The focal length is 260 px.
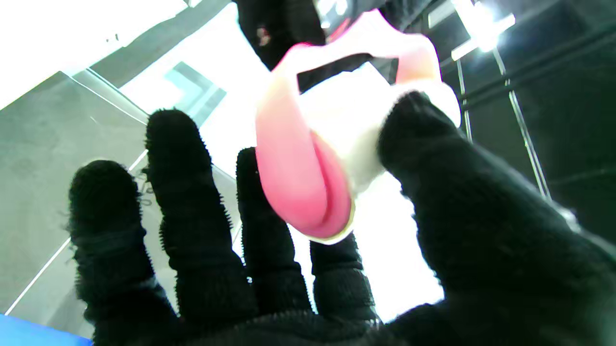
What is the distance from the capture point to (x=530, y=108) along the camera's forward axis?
2.61 m

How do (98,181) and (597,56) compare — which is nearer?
(98,181)

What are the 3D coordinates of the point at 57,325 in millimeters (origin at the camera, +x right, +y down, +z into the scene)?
(-305, 186, 323)

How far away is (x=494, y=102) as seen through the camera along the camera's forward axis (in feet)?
9.30

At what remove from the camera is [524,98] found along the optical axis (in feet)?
8.79

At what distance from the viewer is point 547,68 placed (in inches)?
101.53

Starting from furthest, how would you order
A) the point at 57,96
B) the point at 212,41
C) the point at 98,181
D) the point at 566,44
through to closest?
the point at 566,44 → the point at 212,41 → the point at 57,96 → the point at 98,181

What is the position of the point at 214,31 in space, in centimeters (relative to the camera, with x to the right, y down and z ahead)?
(-22.0, -37.7, 67.8)

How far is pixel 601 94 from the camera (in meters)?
2.27

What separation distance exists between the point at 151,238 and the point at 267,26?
1.278ft

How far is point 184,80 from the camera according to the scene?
562 mm

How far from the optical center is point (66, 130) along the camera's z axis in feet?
1.32

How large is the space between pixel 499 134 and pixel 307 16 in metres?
3.26

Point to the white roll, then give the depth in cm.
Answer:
[346,129], 8.4 cm

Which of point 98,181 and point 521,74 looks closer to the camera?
point 98,181

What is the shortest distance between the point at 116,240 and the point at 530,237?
10.9 cm

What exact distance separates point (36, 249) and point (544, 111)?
3563mm

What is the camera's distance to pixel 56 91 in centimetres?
41.2
